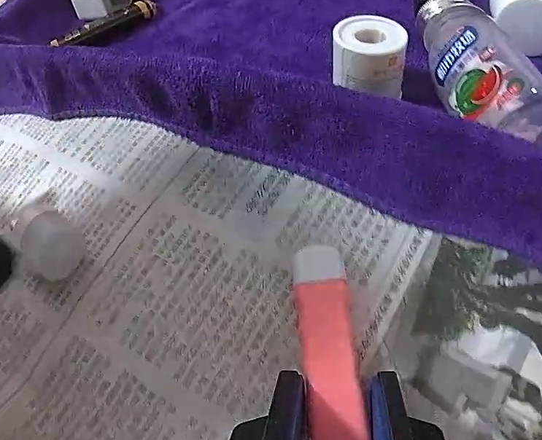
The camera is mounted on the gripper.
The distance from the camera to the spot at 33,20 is 10in.
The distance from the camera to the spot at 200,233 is 6in.
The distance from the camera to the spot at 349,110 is 5in.
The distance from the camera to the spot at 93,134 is 8in.
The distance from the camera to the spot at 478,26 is 6in.
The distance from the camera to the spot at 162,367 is 5in.
